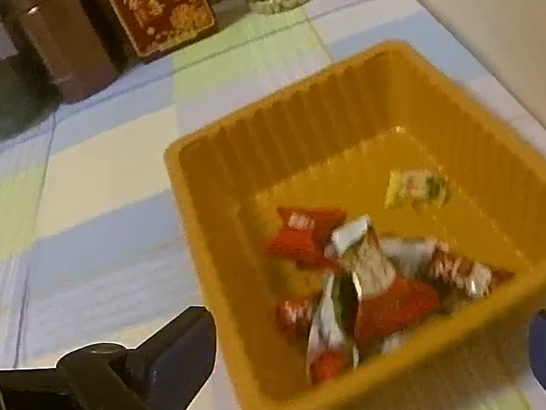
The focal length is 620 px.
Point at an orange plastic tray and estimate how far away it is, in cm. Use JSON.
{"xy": [325, 140], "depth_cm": 50.2}
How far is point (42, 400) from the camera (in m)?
0.080
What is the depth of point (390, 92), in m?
0.505
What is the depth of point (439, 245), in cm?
39.3
